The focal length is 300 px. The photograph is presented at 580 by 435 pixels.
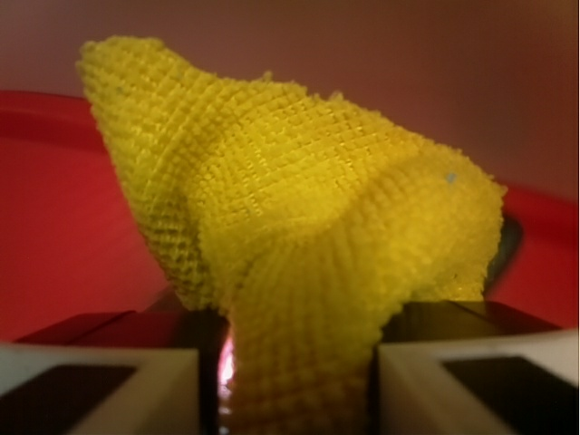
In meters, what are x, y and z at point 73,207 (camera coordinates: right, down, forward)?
(-0.098, -0.007, 0.140)

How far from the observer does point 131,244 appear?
14.0 cm

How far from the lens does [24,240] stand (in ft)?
0.451

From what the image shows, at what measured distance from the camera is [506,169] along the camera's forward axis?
131 millimetres

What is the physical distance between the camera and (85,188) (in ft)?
0.465

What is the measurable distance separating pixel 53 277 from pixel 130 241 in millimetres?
41

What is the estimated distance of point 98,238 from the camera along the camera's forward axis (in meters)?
0.139

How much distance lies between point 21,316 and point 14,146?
3.38 inches

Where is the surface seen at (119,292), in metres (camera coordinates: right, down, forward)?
(-0.073, 0.033, 0.137)

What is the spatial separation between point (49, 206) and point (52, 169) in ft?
0.060

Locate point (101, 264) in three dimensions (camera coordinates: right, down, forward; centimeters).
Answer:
(-8.2, 2.0, 13.8)

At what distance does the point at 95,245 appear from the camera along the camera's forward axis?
0.139 m

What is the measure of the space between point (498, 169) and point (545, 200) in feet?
0.118

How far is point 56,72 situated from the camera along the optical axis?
122 millimetres

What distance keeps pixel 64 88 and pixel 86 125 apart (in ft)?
0.061

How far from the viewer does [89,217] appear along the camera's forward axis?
5.52 inches

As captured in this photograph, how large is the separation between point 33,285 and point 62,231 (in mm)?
29

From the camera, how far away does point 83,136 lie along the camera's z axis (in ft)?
0.452
